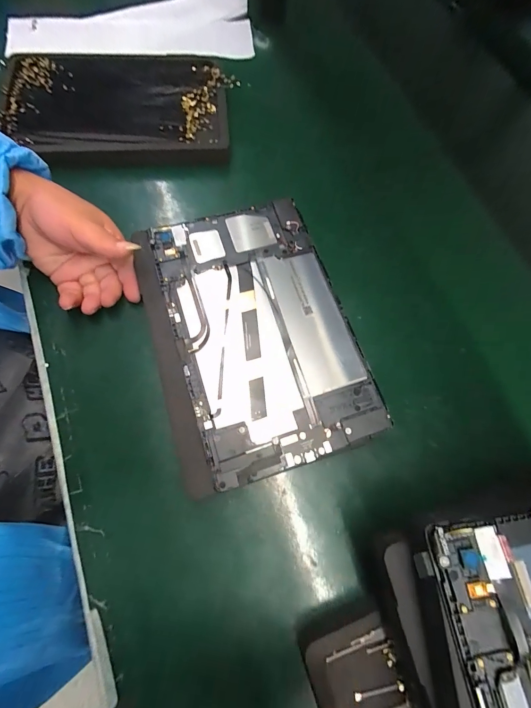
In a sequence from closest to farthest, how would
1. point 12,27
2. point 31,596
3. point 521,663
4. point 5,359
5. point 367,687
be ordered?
point 521,663 < point 31,596 < point 367,687 < point 5,359 < point 12,27

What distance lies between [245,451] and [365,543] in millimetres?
120

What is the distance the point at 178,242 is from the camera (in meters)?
0.30

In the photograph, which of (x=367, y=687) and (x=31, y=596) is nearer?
(x=31, y=596)

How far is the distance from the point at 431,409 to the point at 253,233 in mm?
233

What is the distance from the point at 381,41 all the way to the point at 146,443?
85.8 cm

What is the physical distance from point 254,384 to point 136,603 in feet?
0.60

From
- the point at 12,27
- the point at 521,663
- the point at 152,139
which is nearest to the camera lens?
the point at 521,663

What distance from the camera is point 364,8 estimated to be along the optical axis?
0.59 metres

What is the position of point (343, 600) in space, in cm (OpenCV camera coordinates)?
(5.9, 18.5, 24.8)

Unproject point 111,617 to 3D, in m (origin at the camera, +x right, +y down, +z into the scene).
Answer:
(-0.113, 0.191, 0.239)

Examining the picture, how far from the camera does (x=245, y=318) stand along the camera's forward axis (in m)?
0.28

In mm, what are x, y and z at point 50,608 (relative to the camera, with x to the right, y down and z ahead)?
(-143, 168, 217)

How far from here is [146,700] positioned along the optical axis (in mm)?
229

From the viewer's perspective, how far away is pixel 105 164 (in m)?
0.34

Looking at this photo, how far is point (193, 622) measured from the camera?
0.25 m

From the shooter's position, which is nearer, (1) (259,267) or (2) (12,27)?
(1) (259,267)

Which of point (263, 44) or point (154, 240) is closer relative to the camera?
point (154, 240)

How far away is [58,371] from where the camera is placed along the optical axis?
282 mm

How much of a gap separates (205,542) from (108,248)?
25.1 centimetres

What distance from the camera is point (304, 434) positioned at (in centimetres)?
25.2

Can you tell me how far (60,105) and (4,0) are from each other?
0.816ft

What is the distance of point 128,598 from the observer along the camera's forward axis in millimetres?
243
